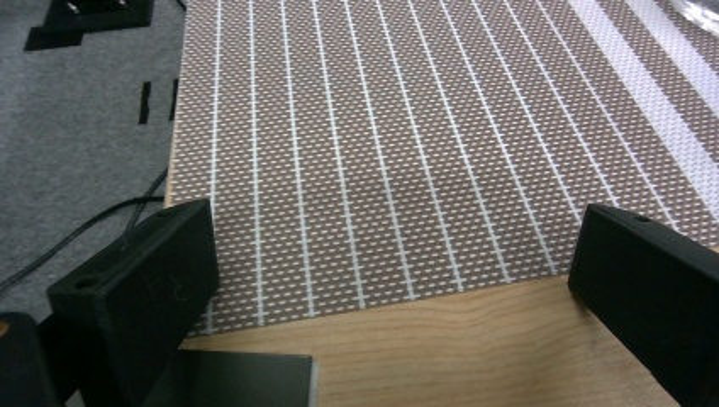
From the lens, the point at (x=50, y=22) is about 1.08 meters away.
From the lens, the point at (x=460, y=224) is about 0.10 meters away.
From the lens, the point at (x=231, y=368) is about 0.08 meters away.
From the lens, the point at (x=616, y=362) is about 0.09 meters away.
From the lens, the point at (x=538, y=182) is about 0.11 meters away.
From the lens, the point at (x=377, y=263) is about 0.10 meters away.
